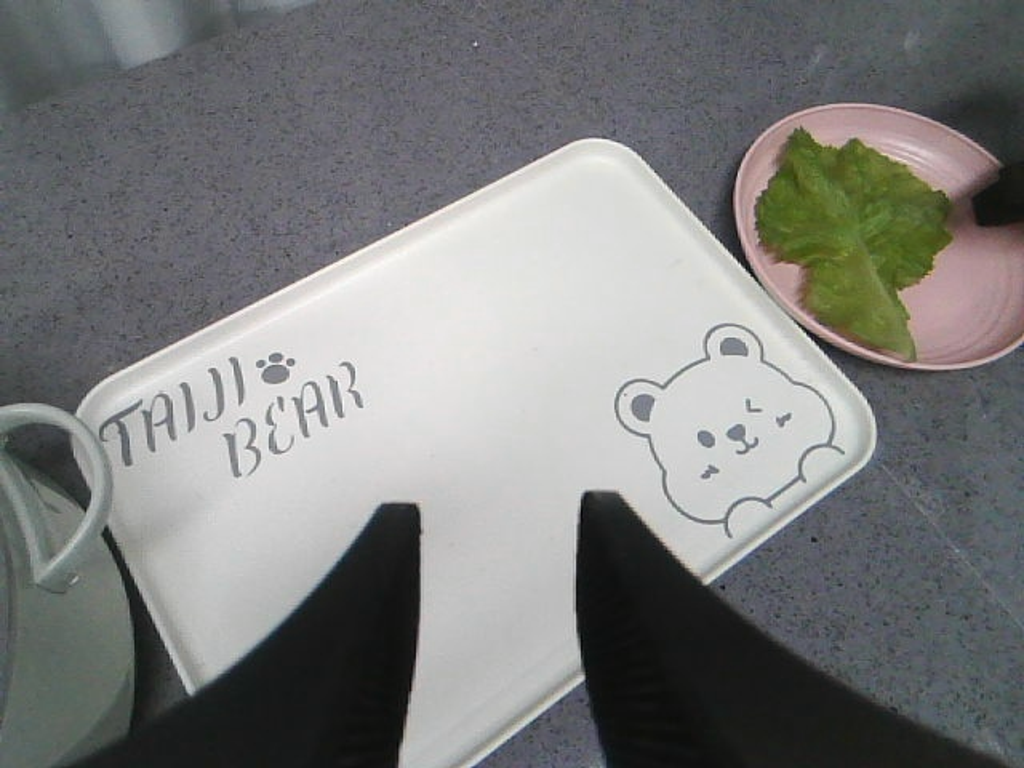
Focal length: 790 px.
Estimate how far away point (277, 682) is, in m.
0.071
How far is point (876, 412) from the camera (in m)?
0.454
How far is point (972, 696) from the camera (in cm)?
38.7
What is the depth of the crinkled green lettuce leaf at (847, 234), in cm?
47.6
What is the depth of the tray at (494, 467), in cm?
41.9
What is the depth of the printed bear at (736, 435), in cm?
42.5
